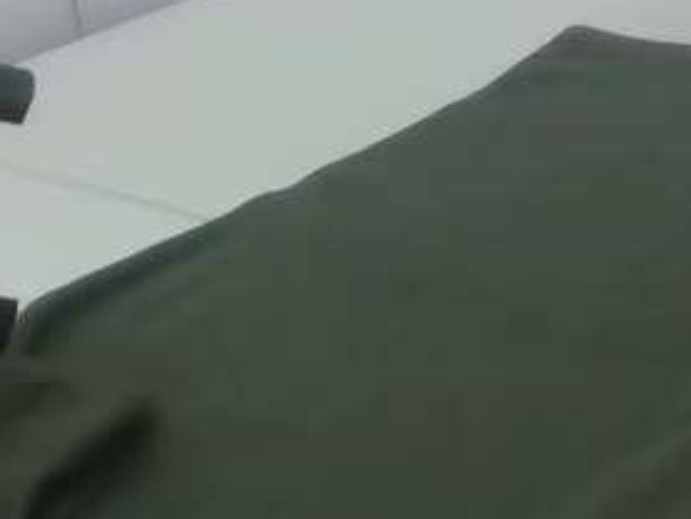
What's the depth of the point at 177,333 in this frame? 57.5 centimetres
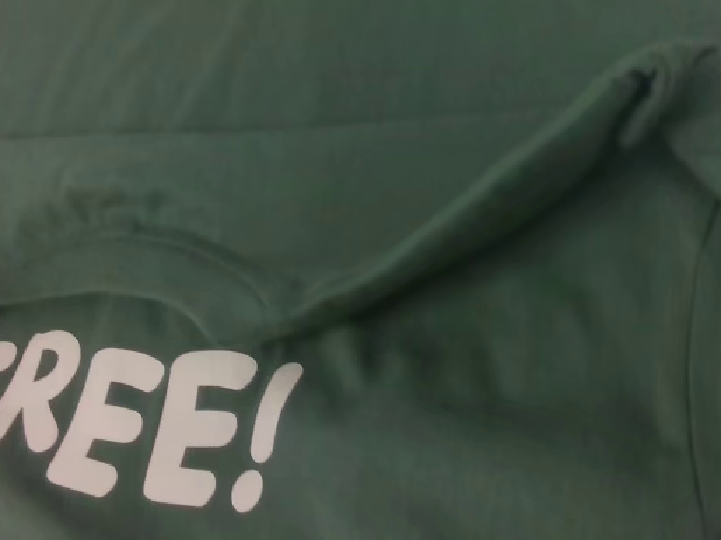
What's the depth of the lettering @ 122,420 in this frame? 31.3 centimetres
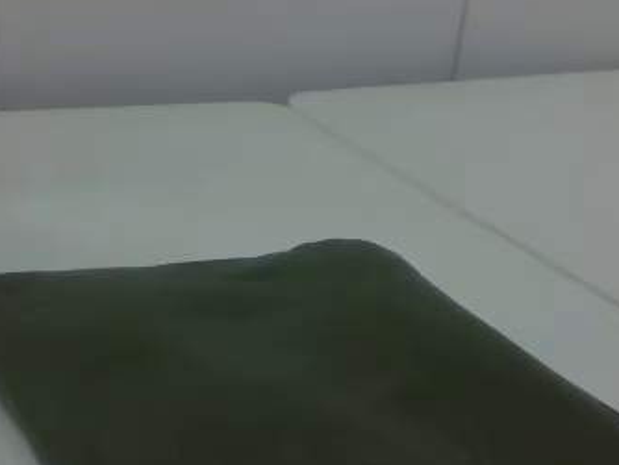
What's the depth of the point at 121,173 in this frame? 67.2 centimetres
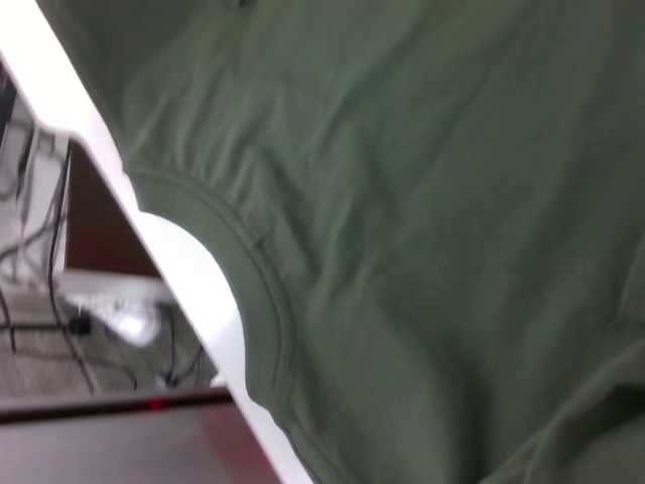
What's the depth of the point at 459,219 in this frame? 24.9 centimetres
